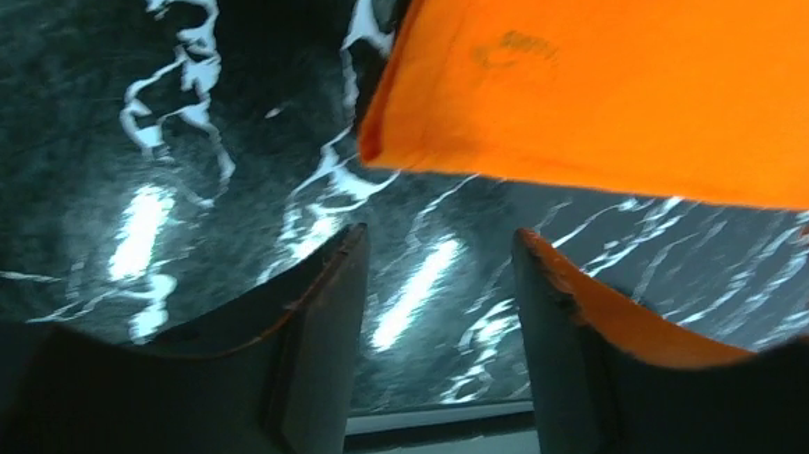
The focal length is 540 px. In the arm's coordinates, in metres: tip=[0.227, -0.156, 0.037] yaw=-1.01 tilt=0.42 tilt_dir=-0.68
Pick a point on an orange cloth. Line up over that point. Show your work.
Orange cloth: pixel (650, 11)
Going straight down, the gripper lands at: (405, 175)
Offset right in the image ≈ 0.078 m
Offset up in the image ≈ 0.042 m
Image right, in the arm's axes = (cos(yaw), sin(yaw)) = (cos(-1.01), sin(-1.01)) = (0.532, -0.847)
Image up, in the arm's axes = (-sin(yaw), cos(yaw)) = (0.847, 0.532)
Move = offset right × image right + offset up × image up = 0.078 × (0.532, -0.847) + 0.042 × (0.847, 0.532) = (0.077, -0.044) m
New position = tip + move = (0.227, -0.156) + (0.077, -0.044) = (0.304, -0.200) m
Length of the move = √(0.077² + (-0.044)²) = 0.089 m
Lined up before moving (within 0.02 m)? 0.089 ≥ 0.02, so no
